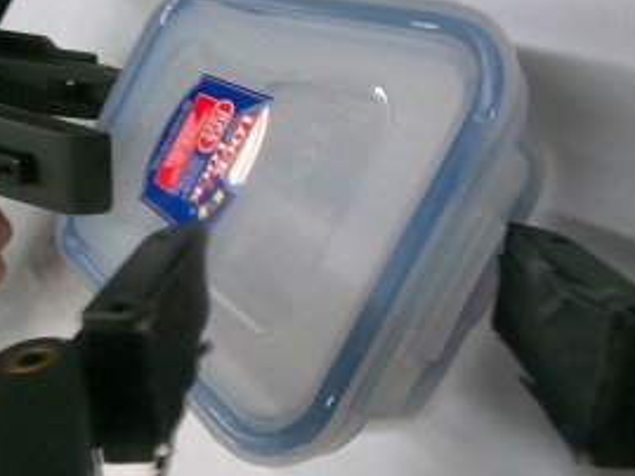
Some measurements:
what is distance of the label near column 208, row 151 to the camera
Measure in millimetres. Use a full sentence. Relative to the camera, the label near column 208, row 151 sits at a depth of 121 mm.
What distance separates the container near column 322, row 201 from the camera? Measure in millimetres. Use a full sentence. In camera coordinates, the container near column 322, row 201 has a depth of 98 mm.
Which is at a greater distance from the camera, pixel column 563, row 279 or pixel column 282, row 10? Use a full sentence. Seen from the camera, of pixel column 563, row 279 and pixel column 282, row 10 the further one is pixel column 282, row 10.
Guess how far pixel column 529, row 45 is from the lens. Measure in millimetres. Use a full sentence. The camera is separated from pixel column 529, row 45 by 137 mm.
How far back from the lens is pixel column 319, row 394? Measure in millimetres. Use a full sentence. Pixel column 319, row 394 is at a depth of 88 mm.
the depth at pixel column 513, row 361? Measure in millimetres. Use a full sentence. The distance from the camera to pixel column 513, row 361 is 117 mm.
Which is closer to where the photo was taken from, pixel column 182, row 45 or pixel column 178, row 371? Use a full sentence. Measured from the camera, the closer of pixel column 182, row 45 and pixel column 178, row 371 is pixel column 178, row 371.
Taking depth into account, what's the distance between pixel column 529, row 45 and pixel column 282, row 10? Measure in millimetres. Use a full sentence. The vector from pixel column 529, row 45 to pixel column 282, row 10 has a length of 67 mm.
